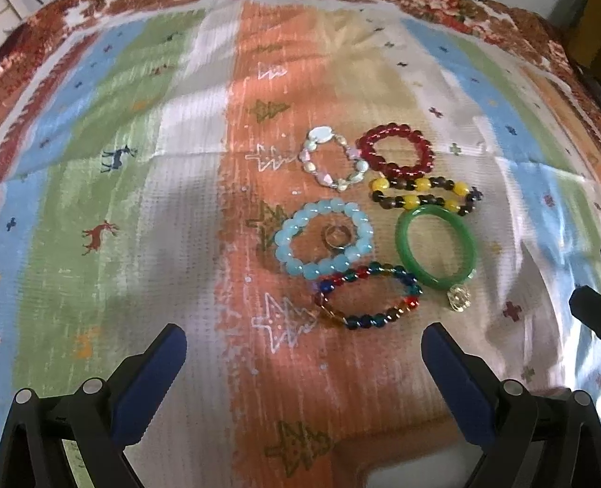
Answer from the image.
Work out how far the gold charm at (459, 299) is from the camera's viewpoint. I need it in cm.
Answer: 19.6 cm
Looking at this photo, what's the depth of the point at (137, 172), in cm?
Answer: 21.5 cm
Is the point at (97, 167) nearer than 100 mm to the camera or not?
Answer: no
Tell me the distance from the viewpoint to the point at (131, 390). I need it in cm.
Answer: 6.6 cm
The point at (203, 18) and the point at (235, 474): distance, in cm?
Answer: 57.2 cm
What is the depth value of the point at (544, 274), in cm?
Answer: 21.1 cm
